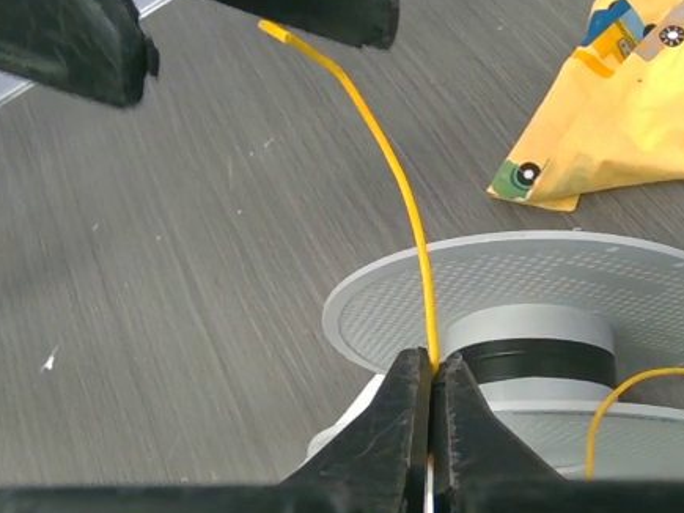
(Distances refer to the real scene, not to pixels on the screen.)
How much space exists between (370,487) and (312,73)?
566mm

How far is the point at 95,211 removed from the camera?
24.89 inches

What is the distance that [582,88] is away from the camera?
47.3 cm

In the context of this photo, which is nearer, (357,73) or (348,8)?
(348,8)

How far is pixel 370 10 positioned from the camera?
6.20 inches

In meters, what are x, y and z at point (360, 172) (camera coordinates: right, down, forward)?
(0.017, -0.065, 0.541)

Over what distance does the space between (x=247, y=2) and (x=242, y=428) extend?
351mm

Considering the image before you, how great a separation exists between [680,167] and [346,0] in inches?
13.39

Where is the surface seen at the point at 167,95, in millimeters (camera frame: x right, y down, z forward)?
(-157, -149, 670)

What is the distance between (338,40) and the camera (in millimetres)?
166

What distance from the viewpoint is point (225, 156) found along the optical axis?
23.82 inches

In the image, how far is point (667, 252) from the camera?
0.796 feet

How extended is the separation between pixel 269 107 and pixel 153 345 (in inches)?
8.83

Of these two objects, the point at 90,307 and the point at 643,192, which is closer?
the point at 643,192

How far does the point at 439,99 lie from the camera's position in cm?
54.5

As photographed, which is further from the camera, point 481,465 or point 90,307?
point 90,307

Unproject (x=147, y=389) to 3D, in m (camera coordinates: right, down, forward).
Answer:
(-0.140, 0.098, 0.523)

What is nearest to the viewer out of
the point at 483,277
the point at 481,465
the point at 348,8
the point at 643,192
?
the point at 481,465

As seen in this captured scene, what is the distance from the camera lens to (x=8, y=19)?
11.9 cm

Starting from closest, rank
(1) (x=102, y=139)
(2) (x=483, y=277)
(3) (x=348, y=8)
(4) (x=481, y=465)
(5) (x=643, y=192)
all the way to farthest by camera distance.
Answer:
(4) (x=481, y=465) → (3) (x=348, y=8) → (2) (x=483, y=277) → (5) (x=643, y=192) → (1) (x=102, y=139)

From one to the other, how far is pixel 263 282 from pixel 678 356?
315 millimetres

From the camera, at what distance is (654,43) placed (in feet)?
1.559

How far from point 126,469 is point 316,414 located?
0.145 m
